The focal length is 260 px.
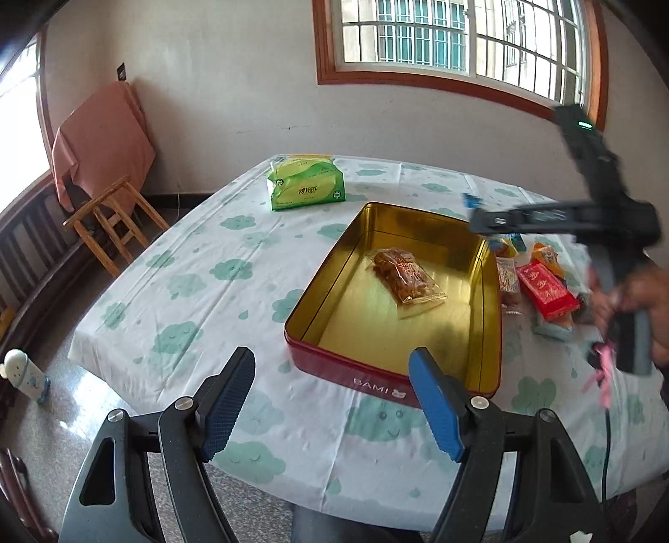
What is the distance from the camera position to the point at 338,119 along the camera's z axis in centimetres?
118.5

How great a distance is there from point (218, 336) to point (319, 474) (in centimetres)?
17.4

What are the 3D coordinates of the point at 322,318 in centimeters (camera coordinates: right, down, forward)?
(-1.3, 4.9, 26.8)

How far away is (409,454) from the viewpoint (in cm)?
15.9

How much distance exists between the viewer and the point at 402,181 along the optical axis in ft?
1.742

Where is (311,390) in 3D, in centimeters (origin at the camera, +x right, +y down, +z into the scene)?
(-2.0, 10.3, 20.8)

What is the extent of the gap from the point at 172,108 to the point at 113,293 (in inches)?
72.53

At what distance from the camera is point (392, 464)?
6.07 inches

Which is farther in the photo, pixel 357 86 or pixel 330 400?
pixel 357 86

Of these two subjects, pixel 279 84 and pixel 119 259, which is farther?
pixel 119 259

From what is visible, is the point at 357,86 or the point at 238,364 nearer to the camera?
the point at 238,364

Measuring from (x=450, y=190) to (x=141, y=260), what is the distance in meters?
0.627

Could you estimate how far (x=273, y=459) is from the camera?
0.160 metres

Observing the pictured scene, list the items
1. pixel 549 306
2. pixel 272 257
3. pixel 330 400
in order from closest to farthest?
1. pixel 330 400
2. pixel 549 306
3. pixel 272 257

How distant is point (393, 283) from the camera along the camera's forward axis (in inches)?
11.21

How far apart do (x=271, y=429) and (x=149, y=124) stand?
2407 mm

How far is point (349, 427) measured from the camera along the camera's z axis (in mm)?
181

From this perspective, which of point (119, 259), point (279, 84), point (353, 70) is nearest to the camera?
point (353, 70)

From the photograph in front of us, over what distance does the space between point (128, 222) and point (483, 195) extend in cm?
125.3

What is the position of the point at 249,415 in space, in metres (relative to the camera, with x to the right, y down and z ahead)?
(-0.073, 0.123, 0.189)

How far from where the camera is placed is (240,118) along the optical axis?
132.2 centimetres

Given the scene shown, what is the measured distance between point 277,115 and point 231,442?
152.2cm

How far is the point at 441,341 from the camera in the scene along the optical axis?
0.788 ft
